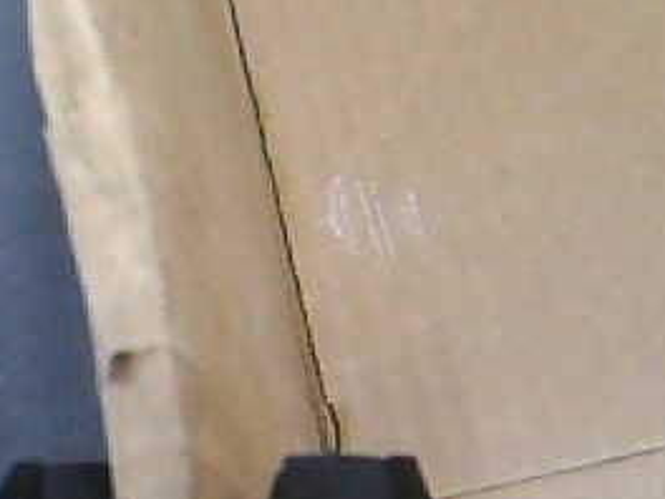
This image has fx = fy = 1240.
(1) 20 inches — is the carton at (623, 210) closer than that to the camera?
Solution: Yes.
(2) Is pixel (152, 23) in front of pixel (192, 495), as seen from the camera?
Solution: No.
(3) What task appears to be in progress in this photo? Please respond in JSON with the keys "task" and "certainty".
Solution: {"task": "positioning a gripper close to a cardboard surface", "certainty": "low"}
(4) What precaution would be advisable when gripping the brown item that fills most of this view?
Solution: Grip gently to avoid crushing it.
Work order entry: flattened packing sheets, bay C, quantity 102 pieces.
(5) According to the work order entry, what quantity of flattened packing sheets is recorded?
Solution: 102 pieces
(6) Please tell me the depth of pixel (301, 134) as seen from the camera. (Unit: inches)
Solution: 12.7 inches.
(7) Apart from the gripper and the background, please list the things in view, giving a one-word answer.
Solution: Cardboard
